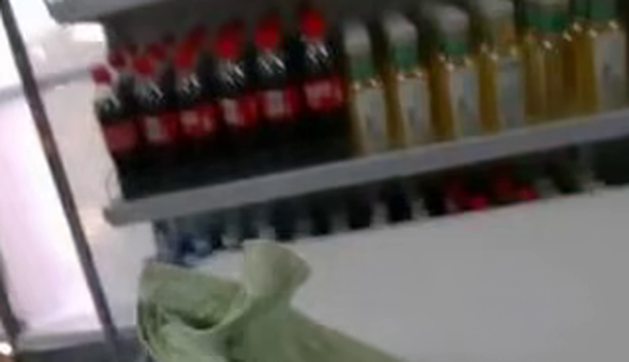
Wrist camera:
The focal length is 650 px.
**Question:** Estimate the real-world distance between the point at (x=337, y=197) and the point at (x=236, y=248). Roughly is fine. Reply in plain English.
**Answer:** The point at (x=236, y=248) lies at a distance from the point at (x=337, y=197) of about 25 cm.

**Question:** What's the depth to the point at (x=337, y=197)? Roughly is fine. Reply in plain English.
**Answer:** Seen from the camera, the point at (x=337, y=197) lies at a depth of 135 cm.

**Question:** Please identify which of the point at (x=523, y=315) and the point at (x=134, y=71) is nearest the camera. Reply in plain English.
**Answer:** Of the point at (x=134, y=71) and the point at (x=523, y=315), the one nearer the lens is the point at (x=523, y=315).

